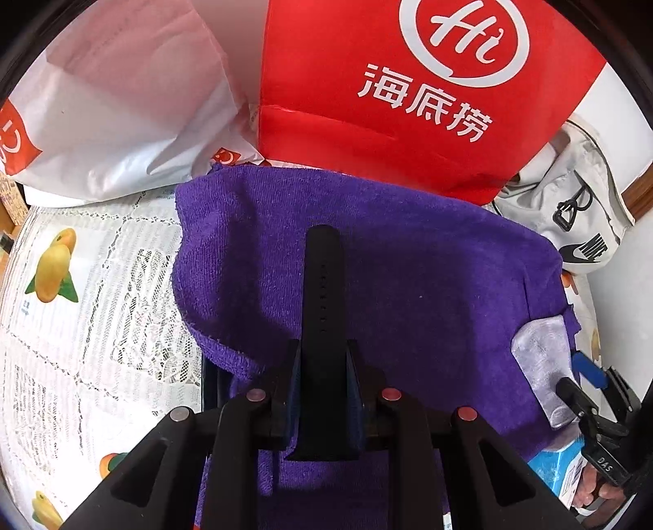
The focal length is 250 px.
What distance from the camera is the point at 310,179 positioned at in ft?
0.469

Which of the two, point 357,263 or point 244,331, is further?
point 357,263

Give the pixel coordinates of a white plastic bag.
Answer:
(114, 106)

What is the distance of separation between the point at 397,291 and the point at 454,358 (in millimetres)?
66

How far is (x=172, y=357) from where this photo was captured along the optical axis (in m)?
0.121

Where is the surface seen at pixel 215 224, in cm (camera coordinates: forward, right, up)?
(11.9, -5.5, 3.0)

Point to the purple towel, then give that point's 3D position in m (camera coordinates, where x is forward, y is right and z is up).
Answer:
(408, 265), at (0.174, 0.062, 0.013)

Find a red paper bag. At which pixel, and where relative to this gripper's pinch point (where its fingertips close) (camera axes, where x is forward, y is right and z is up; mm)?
(408, 94), offset (-10, 56, 156)

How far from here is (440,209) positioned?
0.166 m

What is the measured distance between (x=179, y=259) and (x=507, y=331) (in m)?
0.250

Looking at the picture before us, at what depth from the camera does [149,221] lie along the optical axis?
14.6 cm

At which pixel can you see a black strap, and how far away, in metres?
[324,285], 0.125 metres

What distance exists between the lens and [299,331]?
0.139 metres

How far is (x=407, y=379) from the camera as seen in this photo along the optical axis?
0.143 meters

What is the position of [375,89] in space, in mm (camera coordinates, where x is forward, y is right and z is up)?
(123, 34, 124)

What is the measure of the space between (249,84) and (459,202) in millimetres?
186

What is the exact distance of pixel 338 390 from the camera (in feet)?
0.325

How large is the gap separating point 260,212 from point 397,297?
0.103 meters

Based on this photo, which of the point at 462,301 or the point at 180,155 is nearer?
the point at 180,155

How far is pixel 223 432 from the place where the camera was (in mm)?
57

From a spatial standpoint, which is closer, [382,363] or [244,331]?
[244,331]
